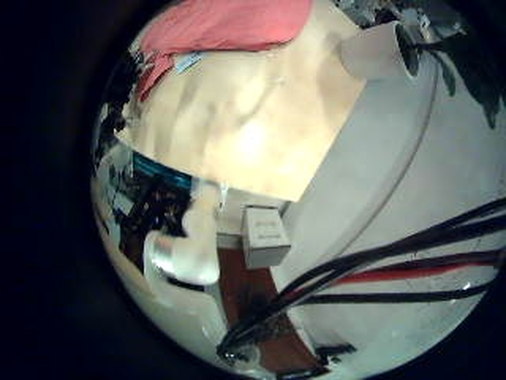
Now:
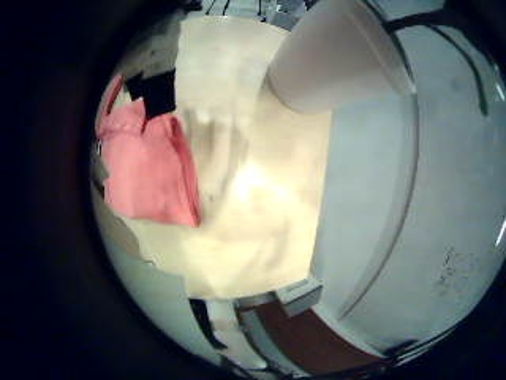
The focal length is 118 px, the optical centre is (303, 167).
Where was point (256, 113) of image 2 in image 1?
[327, 59]
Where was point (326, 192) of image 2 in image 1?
[330, 160]
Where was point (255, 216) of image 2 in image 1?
[298, 111]
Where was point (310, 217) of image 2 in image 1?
[326, 140]
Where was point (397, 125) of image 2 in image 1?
[408, 125]
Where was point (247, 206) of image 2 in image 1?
[298, 102]
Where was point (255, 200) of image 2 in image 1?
[304, 101]
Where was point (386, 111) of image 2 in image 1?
[404, 113]
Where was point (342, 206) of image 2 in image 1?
[339, 174]
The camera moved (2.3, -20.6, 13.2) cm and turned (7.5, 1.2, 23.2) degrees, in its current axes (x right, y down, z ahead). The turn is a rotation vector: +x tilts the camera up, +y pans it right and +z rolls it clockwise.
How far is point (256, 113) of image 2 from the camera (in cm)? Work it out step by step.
Match in image 1: (327, 59)
Lens distortion: too large to triangulate
Depth by eye ≈ 20.1 cm
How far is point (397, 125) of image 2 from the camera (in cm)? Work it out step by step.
Match in image 1: (408, 125)
Lens distortion: too large to triangulate
Depth by eye ≈ 48.1 cm
